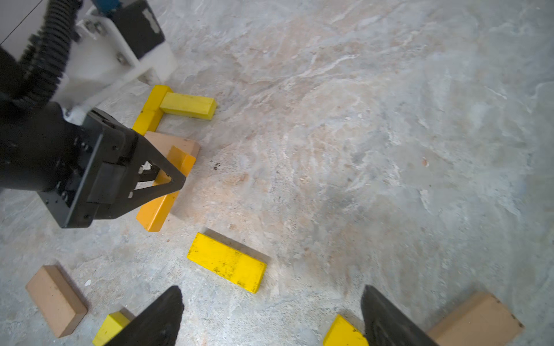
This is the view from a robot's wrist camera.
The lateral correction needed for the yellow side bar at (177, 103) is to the left.
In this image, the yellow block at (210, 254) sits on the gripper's left.
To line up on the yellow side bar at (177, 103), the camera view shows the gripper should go up.
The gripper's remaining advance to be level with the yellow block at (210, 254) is one hundred six millimetres.
